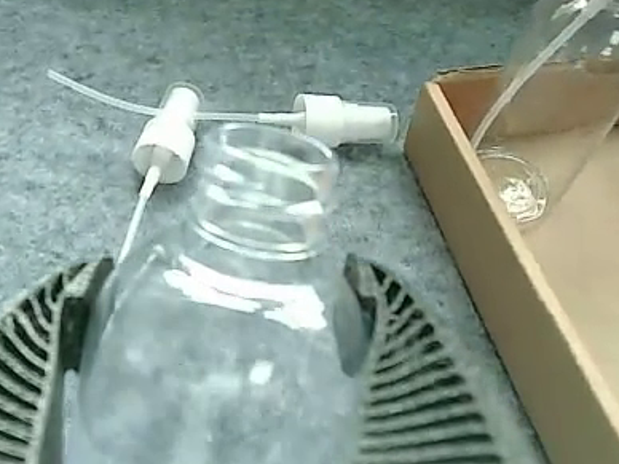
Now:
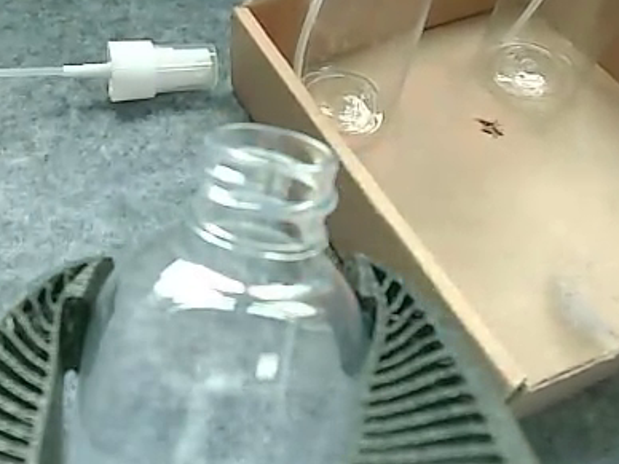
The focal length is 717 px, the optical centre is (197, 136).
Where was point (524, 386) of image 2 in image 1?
out of view
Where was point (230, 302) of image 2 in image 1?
moved
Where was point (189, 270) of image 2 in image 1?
moved
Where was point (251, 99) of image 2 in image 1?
[421, 164]
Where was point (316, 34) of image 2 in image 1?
[500, 118]
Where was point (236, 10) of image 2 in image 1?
[427, 84]
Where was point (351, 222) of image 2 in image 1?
[508, 301]
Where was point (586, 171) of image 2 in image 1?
out of view
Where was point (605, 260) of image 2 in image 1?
out of view
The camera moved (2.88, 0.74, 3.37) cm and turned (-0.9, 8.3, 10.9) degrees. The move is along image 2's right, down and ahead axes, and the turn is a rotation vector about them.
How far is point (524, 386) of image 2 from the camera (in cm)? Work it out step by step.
Match in image 1: out of view, so can't triangulate
Depth ~ 17.1 cm
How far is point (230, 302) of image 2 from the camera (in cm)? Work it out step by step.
Match in image 1: it moved, so can't triangulate
Depth ~ 10.4 cm
